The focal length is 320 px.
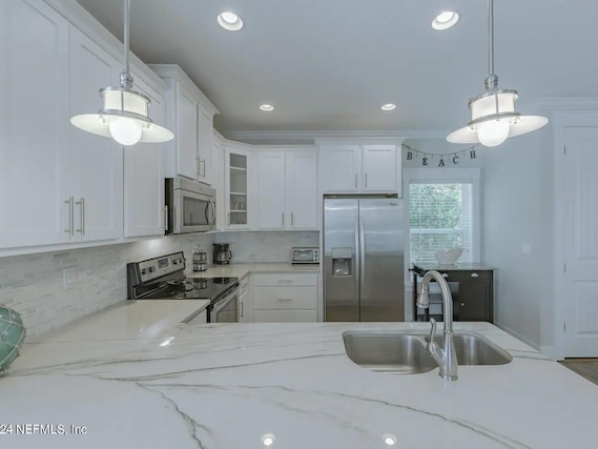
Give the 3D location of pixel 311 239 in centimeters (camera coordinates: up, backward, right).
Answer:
(-20, -422, 17)

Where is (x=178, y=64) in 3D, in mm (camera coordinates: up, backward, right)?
(1187, -2403, -893)

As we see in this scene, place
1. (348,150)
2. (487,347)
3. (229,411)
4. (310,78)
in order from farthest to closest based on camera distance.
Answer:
(348,150) > (310,78) > (487,347) > (229,411)

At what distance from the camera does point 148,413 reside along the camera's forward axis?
34.0 inches

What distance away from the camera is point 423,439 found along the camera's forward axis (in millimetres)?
733

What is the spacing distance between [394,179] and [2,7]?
11.0ft

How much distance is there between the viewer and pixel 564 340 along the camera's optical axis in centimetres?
306

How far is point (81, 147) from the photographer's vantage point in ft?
4.73

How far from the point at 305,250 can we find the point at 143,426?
331 centimetres

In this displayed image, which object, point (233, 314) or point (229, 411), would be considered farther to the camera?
point (233, 314)

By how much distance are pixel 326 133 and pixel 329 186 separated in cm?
83

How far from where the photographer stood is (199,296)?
2.27m

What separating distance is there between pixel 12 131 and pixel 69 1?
651mm

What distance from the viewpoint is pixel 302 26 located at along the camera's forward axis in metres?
1.92

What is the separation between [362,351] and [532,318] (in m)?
2.74

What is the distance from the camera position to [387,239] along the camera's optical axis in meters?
3.50

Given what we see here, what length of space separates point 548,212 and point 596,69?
127 centimetres

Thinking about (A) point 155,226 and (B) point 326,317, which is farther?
(B) point 326,317

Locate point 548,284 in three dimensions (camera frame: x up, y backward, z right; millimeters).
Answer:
(-592, -3047, 2464)

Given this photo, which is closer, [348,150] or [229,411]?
[229,411]

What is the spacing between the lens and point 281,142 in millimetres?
4208

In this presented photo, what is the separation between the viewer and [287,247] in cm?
422

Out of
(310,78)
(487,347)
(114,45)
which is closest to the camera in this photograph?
(487,347)
